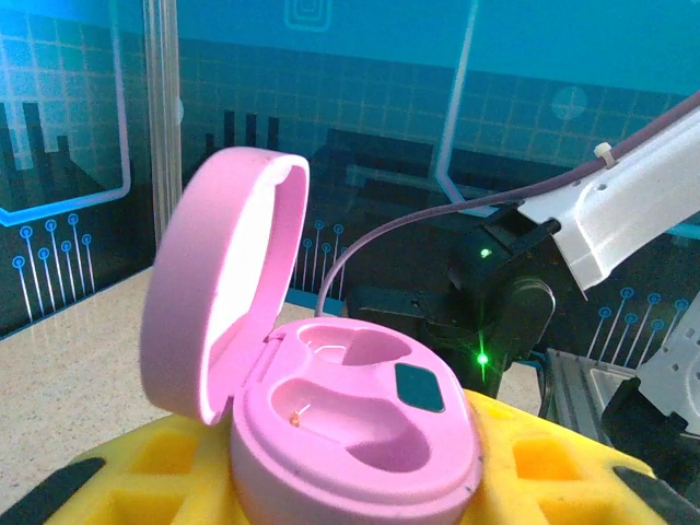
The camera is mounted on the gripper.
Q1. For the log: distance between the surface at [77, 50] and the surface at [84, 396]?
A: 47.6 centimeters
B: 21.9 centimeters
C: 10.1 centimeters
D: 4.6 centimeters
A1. A

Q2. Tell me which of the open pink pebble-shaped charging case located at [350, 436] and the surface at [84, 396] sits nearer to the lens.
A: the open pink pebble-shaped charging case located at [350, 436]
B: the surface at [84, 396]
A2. A

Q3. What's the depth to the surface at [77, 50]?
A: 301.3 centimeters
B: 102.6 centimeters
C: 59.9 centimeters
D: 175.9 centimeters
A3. C

